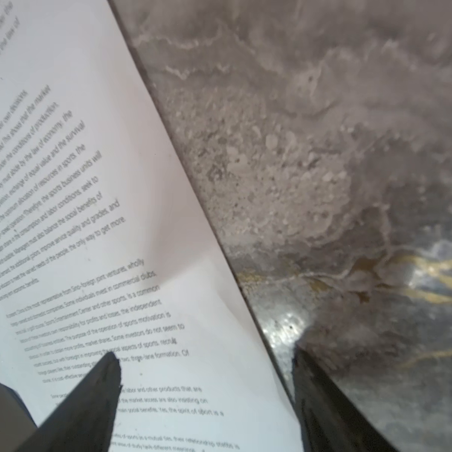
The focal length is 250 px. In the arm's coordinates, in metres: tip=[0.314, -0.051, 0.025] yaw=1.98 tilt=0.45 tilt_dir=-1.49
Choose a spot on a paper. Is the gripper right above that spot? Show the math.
Paper: at (58, 258)
Spot straight below the gripper: (219, 336)
Error right in the picture ≈ -0.092 m
Error up in the picture ≈ 0.017 m
Picture right, in the arm's axes = (cos(yaw), sin(yaw)) = (cos(1.98), sin(1.98)) = (-0.398, 0.917)
Picture up, in the arm's axes = (-sin(yaw), cos(yaw)) = (-0.917, -0.398)
Move = error right × picture right + error up × picture up = -0.092 × (-0.398, 0.917) + 0.017 × (-0.917, -0.398) = (0.021, -0.091) m
Target = tip + move = (0.314, -0.051) + (0.021, -0.091) = (0.335, -0.142) m
Length of the move = √(0.021² + (-0.091)²) = 0.093 m
Lined up (within 0.02 m)? 0.093 ≥ 0.02, so no
